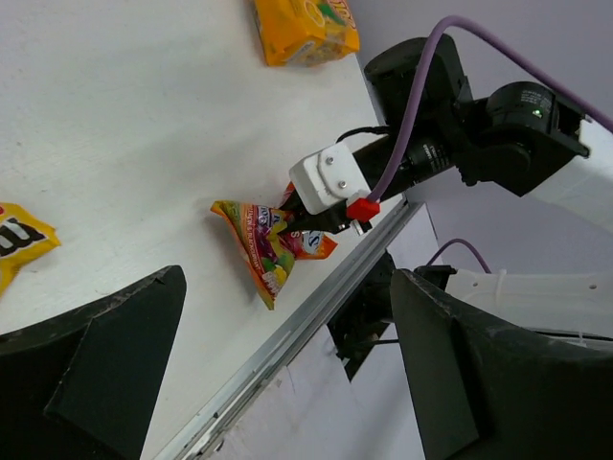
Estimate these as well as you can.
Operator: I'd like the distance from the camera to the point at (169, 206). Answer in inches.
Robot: 14.8
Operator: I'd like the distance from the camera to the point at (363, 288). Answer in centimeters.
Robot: 59.7
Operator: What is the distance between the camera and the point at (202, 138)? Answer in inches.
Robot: 16.1
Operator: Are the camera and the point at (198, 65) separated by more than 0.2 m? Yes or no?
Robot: Yes
